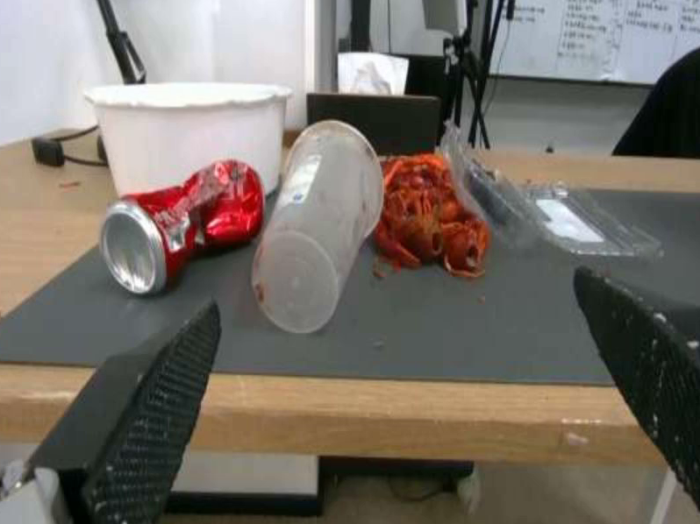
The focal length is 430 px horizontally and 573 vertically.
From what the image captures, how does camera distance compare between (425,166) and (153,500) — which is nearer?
(153,500)

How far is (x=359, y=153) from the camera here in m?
0.361

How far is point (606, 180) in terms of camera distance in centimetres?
68.0

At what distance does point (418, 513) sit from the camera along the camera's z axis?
1.156 meters

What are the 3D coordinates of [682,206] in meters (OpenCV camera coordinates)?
(0.453, -0.057, 0.567)

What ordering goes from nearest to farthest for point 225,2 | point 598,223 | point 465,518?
point 598,223
point 225,2
point 465,518

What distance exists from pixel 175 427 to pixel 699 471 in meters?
0.105

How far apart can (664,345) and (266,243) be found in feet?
0.726

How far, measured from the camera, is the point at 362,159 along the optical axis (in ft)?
1.187

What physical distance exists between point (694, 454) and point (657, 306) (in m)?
0.024

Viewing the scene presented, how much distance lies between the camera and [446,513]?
115.9 cm

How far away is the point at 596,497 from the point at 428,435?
4.160 feet

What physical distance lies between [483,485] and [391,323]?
3.616ft

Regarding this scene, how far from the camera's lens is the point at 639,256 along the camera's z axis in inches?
16.21

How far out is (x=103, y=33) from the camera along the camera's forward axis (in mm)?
802

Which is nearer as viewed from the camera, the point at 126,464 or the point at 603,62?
the point at 126,464

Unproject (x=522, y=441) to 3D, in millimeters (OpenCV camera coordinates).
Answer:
(94, 73, 231)

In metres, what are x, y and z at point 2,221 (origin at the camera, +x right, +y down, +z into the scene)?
(-0.361, -0.032, 0.446)

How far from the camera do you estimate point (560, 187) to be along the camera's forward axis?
1.957 feet

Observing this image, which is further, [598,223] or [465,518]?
[465,518]

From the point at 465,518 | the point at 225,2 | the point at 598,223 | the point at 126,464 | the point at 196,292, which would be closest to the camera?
the point at 126,464

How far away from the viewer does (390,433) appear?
0.759 feet

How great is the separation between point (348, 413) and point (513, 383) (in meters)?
0.101
